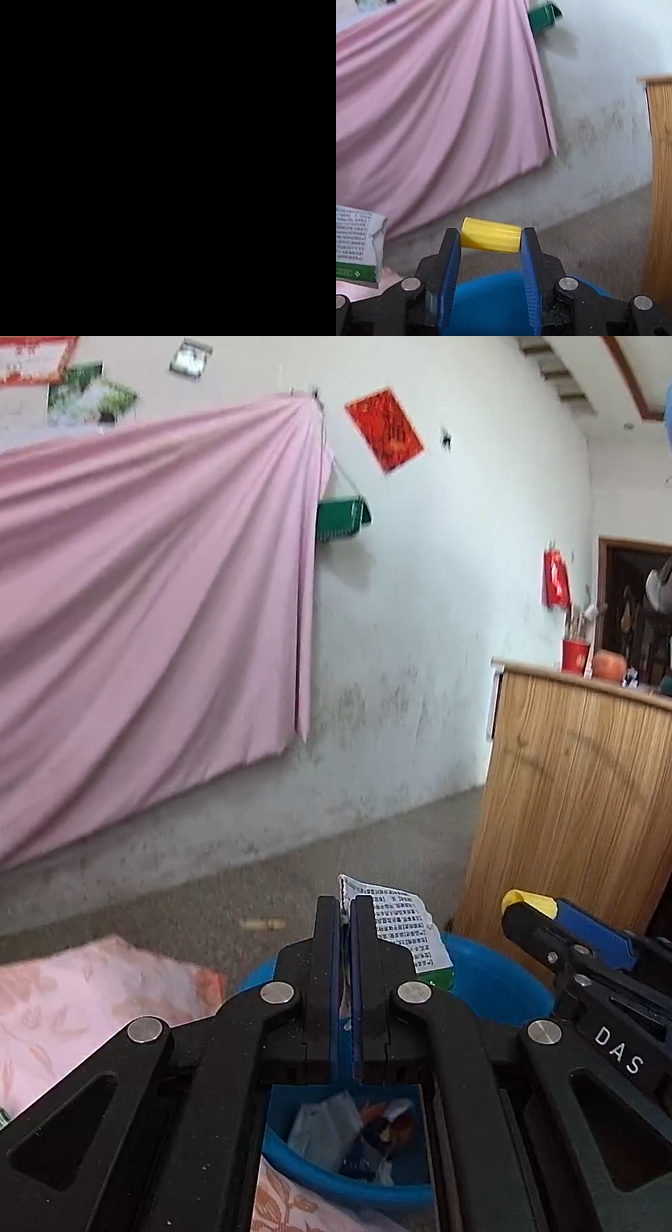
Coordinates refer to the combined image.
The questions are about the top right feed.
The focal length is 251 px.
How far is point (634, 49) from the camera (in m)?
1.252
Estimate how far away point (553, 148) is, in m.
1.107
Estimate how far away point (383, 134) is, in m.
0.935
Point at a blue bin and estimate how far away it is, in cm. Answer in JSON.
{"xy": [488, 282], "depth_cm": 32.5}
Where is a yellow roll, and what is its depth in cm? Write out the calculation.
Position in the image: (490, 239)
Edge pixels: (487, 251), (493, 221)
Apparent size = √((493 - 487)² + (251 - 221)²) = 31 px
Actual size ≈ 1.5 cm
Distance from the camera = focal length · actual size / apparent size = 251 · 1.5 / 31 = 12.1 cm
